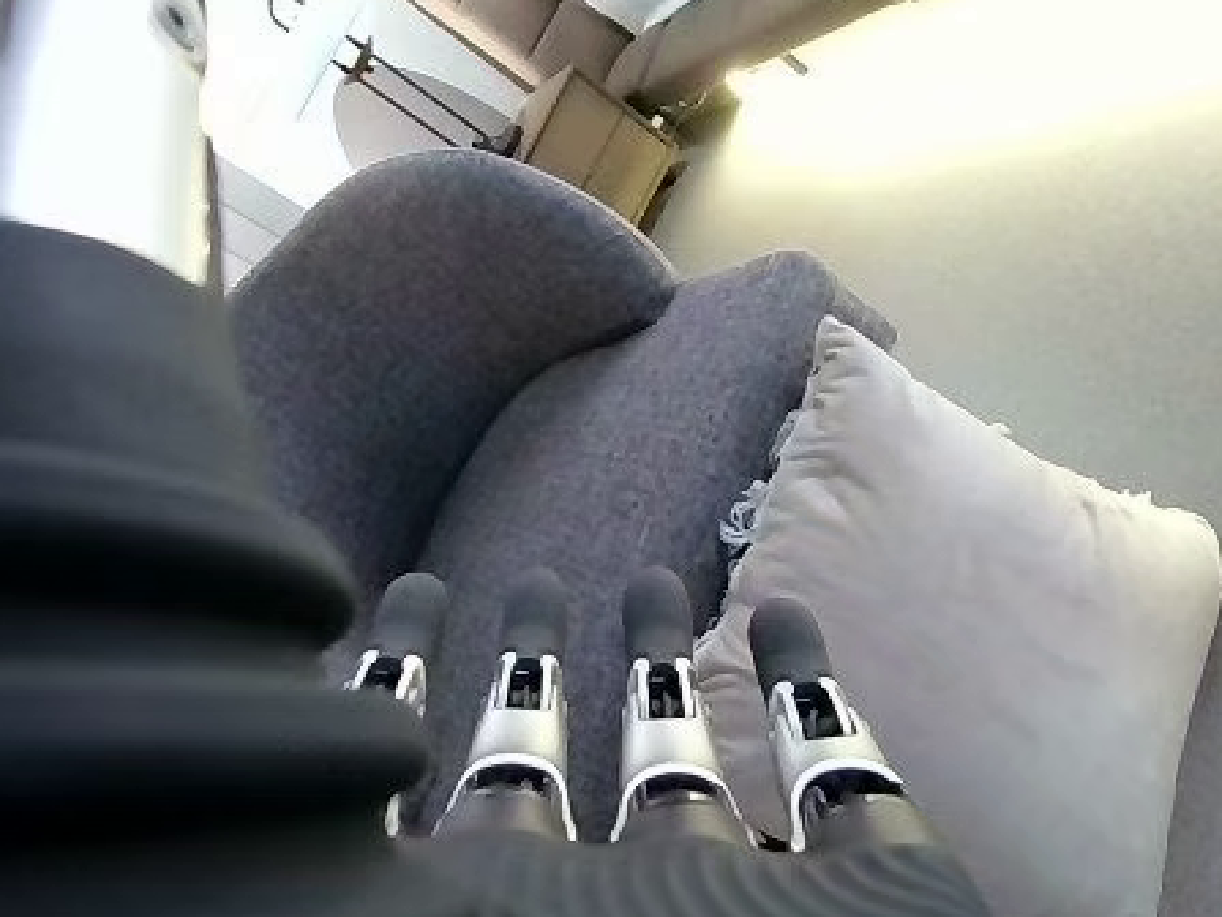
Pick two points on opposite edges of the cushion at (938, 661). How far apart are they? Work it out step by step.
Physical size ≈ 36.4 cm
Edges: (744, 555), (1175, 790)
Size in pixels = sqrt((1175 - 744)^2 + (790 - 555)^2) = 491 px
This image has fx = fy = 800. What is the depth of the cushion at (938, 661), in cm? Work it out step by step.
Depth = focal length * physical size / size in pixels = 800 * 36.4 / 491 = 59.3 cm
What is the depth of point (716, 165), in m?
1.82
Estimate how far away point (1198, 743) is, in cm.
62.6
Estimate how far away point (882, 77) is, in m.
1.41
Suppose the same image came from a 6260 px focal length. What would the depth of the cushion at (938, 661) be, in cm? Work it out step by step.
Depth = focal length * physical size / size in pixels = 6260 * 36.4 / 491 = 464.1 cm
